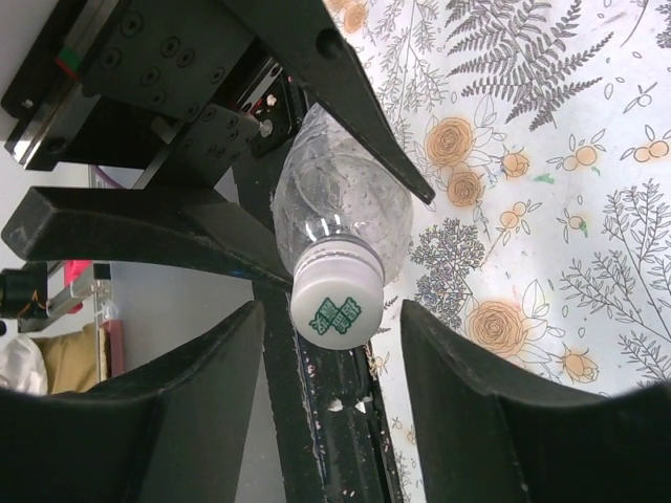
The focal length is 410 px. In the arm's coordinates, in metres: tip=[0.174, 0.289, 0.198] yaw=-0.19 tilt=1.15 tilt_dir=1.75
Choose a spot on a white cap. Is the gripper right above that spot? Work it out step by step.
White cap: pixel (339, 272)
Where the gripper would land: (499, 313)
Error right in the image ~ 0.019 m (measured in the arm's xy plane; from this camera angle, the point appears left of the landing spot)
Error up in the image ~ 0.010 m
Image right, in the arm's axes = (cos(yaw), sin(yaw)) = (cos(-0.19), sin(-0.19)) = (0.982, -0.189)
Image up, in the arm's axes = (-sin(yaw), cos(yaw)) = (0.189, 0.982)
Move = error right * image right + error up * image up = 0.019 * (0.982, -0.189) + 0.010 * (0.189, 0.982) = (0.021, 0.006) m
Goal = tip + move = (0.174, 0.289) + (0.021, 0.006) = (0.195, 0.295) m
Length of the move = sqrt(0.021**2 + 0.006**2) = 0.022 m
Lined up (within 0.02 m)? 0.022 >= 0.02, so no
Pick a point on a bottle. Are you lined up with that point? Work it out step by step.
Bottle: pixel (341, 210)
Where the gripper would land: (499, 313)
Error right in the image ~ 0.004 m
Error up in the image ~ 0.035 m
Image right, in the arm's axes = (cos(yaw), sin(yaw)) = (cos(-0.19), sin(-0.19)) = (0.982, -0.189)
Image up, in the arm's axes = (-sin(yaw), cos(yaw)) = (0.189, 0.982)
Move = error right * image right + error up * image up = 0.004 * (0.982, -0.189) + 0.035 * (0.189, 0.982) = (0.011, 0.034) m
Goal = tip + move = (0.174, 0.289) + (0.011, 0.034) = (0.185, 0.323) m
Length of the move = sqrt(0.011**2 + 0.034**2) = 0.036 m
Lined up (within 0.02 m)? 0.036 >= 0.02, so no
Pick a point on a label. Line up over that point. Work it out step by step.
Label: pixel (329, 314)
Where the gripper would land: (499, 313)
Error right in the image ~ 0.013 m (measured in the arm's xy plane; from this camera angle, the point appears left of the landing spot)
Error up in the image ~ -0.003 m
Image right, in the arm's axes = (cos(yaw), sin(yaw)) = (cos(-0.19), sin(-0.19)) = (0.982, -0.189)
Image up, in the arm's axes = (-sin(yaw), cos(yaw)) = (0.189, 0.982)
Move = error right * image right + error up * image up = 0.013 * (0.982, -0.189) + (-0.003) * (0.189, 0.982) = (0.012, -0.005) m
Goal = tip + move = (0.174, 0.289) + (0.012, -0.005) = (0.186, 0.284) m
Length of the move = sqrt(0.012**2 + (-0.005)**2) = 0.013 m
Already lined up (within 0.02 m)? 0.013 < 0.02, so yes
